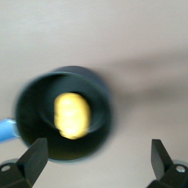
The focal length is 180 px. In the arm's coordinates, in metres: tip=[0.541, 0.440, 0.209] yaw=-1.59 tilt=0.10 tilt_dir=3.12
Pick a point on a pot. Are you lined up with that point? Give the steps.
Pot: at (97, 123)
Where the gripper would land: (106, 85)
Gap right in the picture ≈ -0.020 m
Gap up in the picture ≈ -0.077 m
Picture right, in the arm's axes = (cos(yaw), sin(yaw)) = (cos(-1.59), sin(-1.59)) = (-0.019, -1.000)
Picture up, in the arm's axes = (-sin(yaw), cos(yaw)) = (1.000, -0.019)
Move = gap right × picture right + gap up × picture up = -0.020 × (-0.019, -1.000) + (-0.077) × (1.000, -0.019) = (-0.077, 0.021) m
New position = tip + move = (0.541, 0.440) + (-0.077, 0.021) = (0.464, 0.461) m
Length of the move = √((-0.077)² + 0.021²) = 0.080 m
Lined up (within 0.02 m)? 0.080 ≥ 0.02, so no
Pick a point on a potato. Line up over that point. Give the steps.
Potato: at (71, 116)
Where the gripper would land: (106, 85)
Gap right in the picture ≈ -0.065 m
Gap up in the picture ≈ -0.045 m
Picture right, in the arm's axes = (cos(yaw), sin(yaw)) = (cos(-1.59), sin(-1.59)) = (-0.019, -1.000)
Picture up, in the arm's axes = (-sin(yaw), cos(yaw)) = (1.000, -0.019)
Move = gap right × picture right + gap up × picture up = -0.065 × (-0.019, -1.000) + (-0.045) × (1.000, -0.019) = (-0.044, 0.066) m
New position = tip + move = (0.541, 0.440) + (-0.044, 0.066) = (0.497, 0.506) m
Length of the move = √((-0.044)² + 0.066²) = 0.079 m
Lined up before moving (within 0.02 m)? 0.079 ≥ 0.02, so no
